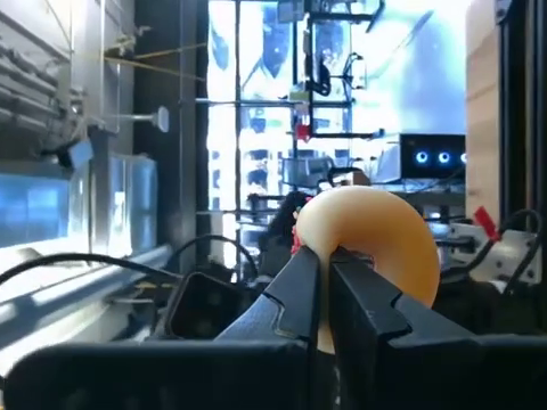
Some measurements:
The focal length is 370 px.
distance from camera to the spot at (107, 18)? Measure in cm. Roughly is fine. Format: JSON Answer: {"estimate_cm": 459}
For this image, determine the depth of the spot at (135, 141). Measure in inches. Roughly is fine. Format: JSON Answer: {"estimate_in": 186}
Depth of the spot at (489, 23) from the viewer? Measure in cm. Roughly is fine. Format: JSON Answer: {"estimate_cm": 46}
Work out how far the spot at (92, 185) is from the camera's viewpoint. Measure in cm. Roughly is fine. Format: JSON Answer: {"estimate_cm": 353}
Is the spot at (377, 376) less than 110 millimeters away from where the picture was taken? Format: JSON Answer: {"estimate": true}
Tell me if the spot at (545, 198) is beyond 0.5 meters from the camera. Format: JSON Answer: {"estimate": false}
